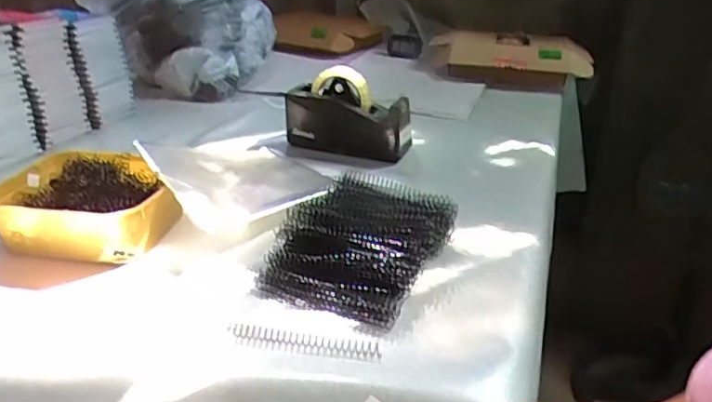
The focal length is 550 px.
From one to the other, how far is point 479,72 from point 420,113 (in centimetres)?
27.7

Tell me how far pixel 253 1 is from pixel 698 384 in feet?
4.157

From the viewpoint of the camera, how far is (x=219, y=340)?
0.544m

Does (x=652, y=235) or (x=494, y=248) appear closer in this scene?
(x=494, y=248)

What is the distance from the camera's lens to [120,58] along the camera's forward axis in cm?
105.9

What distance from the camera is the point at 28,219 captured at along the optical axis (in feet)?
2.057

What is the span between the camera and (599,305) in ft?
5.592

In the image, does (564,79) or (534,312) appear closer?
(534,312)

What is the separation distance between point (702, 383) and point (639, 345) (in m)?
1.648

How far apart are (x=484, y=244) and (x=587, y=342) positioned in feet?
4.158

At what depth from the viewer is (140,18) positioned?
1.211m

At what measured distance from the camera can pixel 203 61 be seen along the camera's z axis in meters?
1.165

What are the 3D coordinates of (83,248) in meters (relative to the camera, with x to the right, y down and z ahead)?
(-0.314, 0.055, 0.635)

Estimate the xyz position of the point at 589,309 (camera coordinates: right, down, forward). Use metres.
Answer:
(0.726, 0.337, 1.709)

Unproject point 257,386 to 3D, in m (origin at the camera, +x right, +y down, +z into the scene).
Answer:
(-0.083, 0.156, 0.463)

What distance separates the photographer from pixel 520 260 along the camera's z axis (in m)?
0.653

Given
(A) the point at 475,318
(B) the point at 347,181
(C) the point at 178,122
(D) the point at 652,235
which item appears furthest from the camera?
(D) the point at 652,235

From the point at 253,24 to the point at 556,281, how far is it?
1.154 metres

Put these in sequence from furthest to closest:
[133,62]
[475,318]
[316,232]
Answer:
[133,62] > [316,232] > [475,318]

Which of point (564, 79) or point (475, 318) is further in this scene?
point (564, 79)

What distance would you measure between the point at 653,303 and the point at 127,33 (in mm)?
1617

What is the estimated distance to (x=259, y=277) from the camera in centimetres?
61.2

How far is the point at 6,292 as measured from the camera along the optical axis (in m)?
0.602
